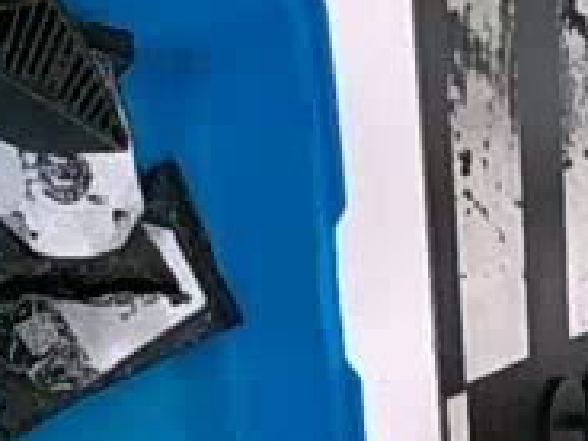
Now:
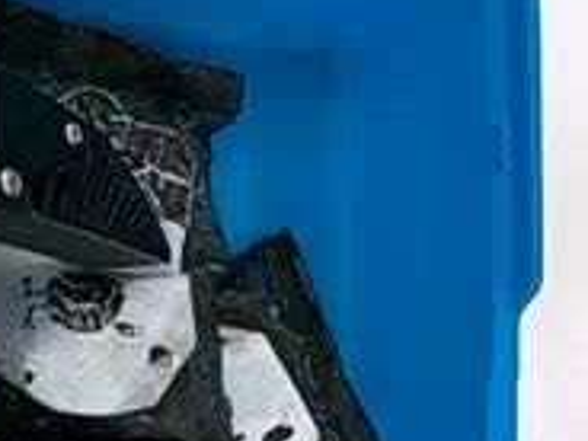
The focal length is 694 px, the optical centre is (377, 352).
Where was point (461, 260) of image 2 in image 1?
[292, 188]
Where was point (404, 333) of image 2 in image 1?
[257, 243]
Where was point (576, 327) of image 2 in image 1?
[382, 249]
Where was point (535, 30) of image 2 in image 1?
[326, 37]
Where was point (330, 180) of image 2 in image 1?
[195, 140]
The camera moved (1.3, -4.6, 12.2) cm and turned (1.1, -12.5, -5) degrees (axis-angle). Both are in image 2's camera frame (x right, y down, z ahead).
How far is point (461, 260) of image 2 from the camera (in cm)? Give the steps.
In image 1: (292, 188)
Lens distortion: small
With the camera's turn undone = (292, 188) rotated by (-1.1, 12.5, 5) degrees = (458, 202)
Parallax in y = 202 - 260 = -58 px
Pixels from centre = 202 - 352 = -150 px
Depth = (focal length · move down - pixels from centre · move ahead) / parallax = (694 · (-4.6) - (-150) · 12.2) / (-58) = (-3192.4 - (-1830)) / (-58) = -1362.4 / (-58) = 23.5 cm
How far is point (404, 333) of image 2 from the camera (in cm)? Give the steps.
In image 1: (257, 243)
Lens distortion: small
With the camera's turn undone = (257, 243) rotated by (-1.1, 12.5, 5) degrees = (419, 255)
Parallax in y = 255 - 333 = -78 px
Pixels from centre = 255 - 352 = -97 px
Depth = (focal length · move down - pixels from centre · move ahead) / parallax = (694 · (-4.6) - (-97) · 12.2) / (-78) = (-3192.4 - (-1183.4)) / (-78) = -2009 / (-78) = 25.8 cm
